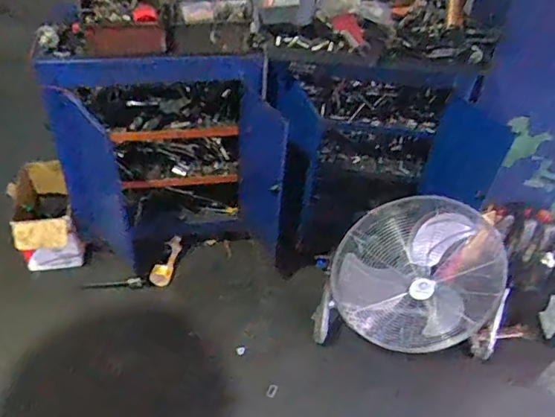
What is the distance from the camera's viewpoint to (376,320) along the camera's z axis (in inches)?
70.82

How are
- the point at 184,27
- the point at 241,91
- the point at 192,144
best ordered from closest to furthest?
the point at 184,27, the point at 241,91, the point at 192,144

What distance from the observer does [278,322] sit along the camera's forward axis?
1937 mm

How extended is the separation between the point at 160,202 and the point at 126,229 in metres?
0.163

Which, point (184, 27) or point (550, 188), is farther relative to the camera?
point (550, 188)

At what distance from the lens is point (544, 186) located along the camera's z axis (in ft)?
7.014

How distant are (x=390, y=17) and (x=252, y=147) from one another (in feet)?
2.171

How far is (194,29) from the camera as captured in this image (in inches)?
62.44

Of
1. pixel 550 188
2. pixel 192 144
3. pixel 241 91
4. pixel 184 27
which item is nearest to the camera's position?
pixel 184 27

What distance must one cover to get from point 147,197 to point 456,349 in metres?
1.231

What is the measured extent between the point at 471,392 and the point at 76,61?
1646mm

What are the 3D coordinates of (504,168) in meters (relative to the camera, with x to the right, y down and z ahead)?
(0.886, -0.156, 2.082)

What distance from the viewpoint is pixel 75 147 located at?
6.016ft

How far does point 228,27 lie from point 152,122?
1.527ft

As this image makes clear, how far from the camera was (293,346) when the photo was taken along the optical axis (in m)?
1.856

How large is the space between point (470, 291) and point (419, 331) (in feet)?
0.720

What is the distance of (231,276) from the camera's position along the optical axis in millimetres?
2107

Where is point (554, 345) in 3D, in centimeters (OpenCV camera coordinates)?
(100.0, 49.3, 192.1)

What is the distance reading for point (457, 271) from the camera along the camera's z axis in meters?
1.648

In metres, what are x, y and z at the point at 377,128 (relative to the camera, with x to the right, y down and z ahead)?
(0.377, -0.301, 2.003)

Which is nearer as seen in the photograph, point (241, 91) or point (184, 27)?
point (184, 27)

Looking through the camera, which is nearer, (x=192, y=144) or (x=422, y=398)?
(x=422, y=398)

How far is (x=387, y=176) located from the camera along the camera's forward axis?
2152mm
